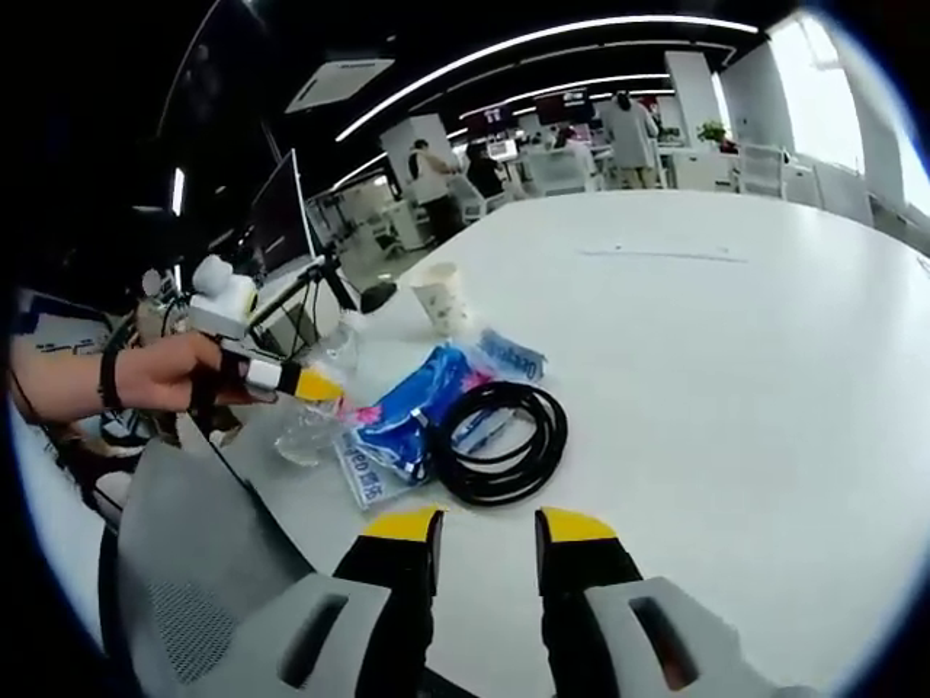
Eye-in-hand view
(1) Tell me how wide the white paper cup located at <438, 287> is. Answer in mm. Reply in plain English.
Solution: Roughly 52 millimetres.
